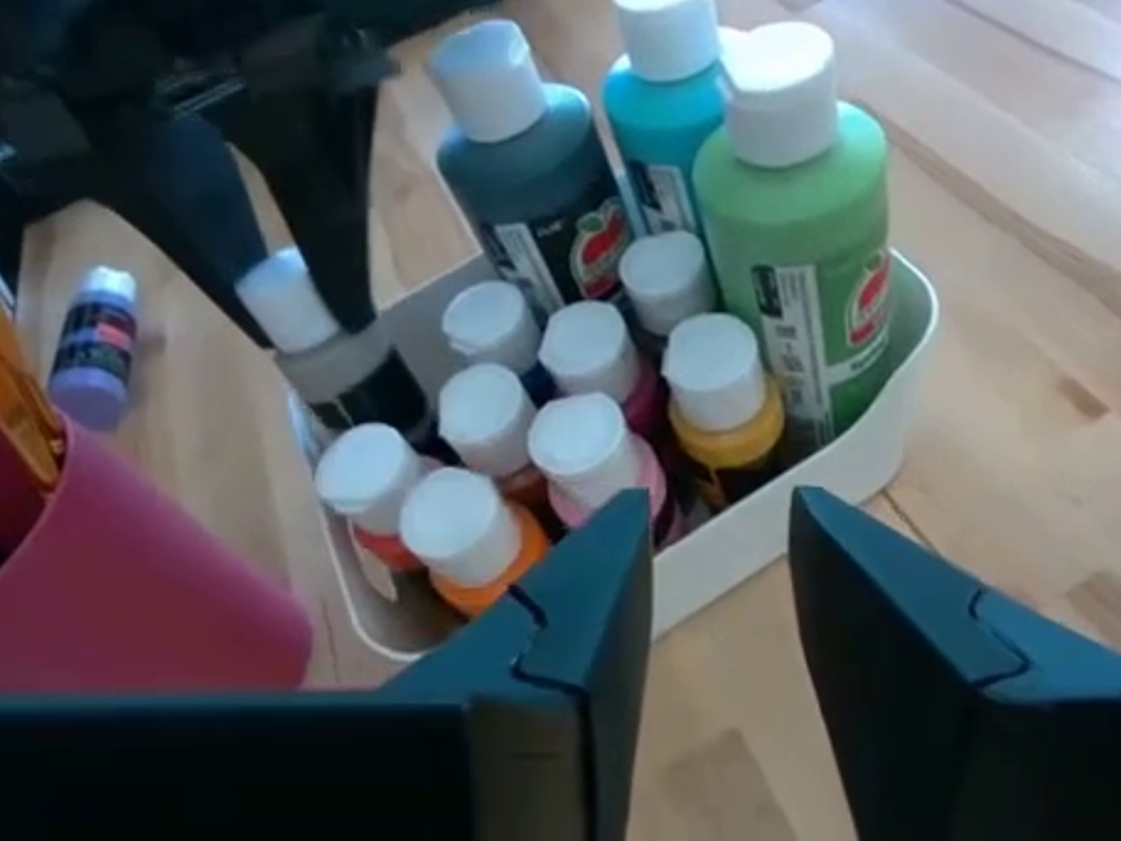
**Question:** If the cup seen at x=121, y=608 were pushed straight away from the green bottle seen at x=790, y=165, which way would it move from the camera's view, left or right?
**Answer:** Left.

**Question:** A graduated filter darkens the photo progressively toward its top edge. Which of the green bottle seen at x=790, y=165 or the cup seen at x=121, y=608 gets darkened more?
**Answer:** The green bottle.

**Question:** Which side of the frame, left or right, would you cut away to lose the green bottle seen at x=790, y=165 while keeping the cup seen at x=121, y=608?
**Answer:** Right.

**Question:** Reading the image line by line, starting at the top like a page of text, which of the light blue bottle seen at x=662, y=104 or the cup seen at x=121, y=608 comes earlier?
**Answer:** The light blue bottle.

